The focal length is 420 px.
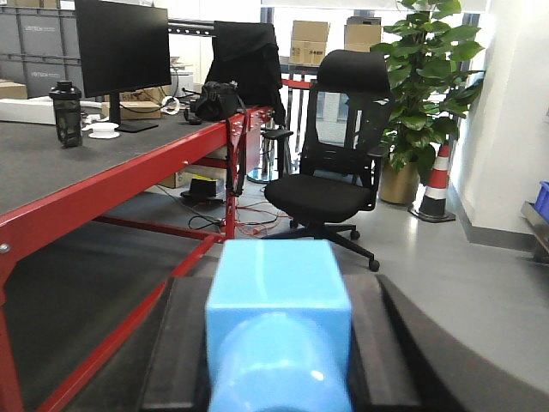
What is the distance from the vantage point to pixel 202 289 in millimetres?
97

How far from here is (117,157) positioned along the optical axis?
130.4cm

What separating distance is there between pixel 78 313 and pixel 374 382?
77.02 inches

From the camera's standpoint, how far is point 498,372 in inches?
2.88

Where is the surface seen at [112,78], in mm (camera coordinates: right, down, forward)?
(-589, -416, 1558)

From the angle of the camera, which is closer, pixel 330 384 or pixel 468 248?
pixel 330 384

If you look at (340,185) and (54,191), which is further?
(340,185)

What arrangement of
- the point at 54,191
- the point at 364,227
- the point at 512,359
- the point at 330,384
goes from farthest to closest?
the point at 364,227 → the point at 512,359 → the point at 54,191 → the point at 330,384

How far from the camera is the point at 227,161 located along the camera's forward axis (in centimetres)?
200.1

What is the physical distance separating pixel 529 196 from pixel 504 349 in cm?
100.7

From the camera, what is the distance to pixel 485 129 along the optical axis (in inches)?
96.98

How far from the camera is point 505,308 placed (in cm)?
193.7

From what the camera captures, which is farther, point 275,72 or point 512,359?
point 275,72

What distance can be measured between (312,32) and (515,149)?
1.49 metres

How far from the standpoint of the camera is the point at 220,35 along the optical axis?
2.17 meters

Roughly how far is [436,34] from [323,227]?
1.48 m

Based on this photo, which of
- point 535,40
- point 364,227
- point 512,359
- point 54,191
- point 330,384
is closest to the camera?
point 330,384

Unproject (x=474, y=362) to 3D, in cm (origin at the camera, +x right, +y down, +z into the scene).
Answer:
(3.4, 2.9, 7.4)

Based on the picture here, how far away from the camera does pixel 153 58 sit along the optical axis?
5.758ft

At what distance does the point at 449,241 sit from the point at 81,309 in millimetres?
2002

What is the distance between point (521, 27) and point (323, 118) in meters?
1.06

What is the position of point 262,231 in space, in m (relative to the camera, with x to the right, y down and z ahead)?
(-0.075, 0.235, 2.567)

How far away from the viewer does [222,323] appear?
81mm
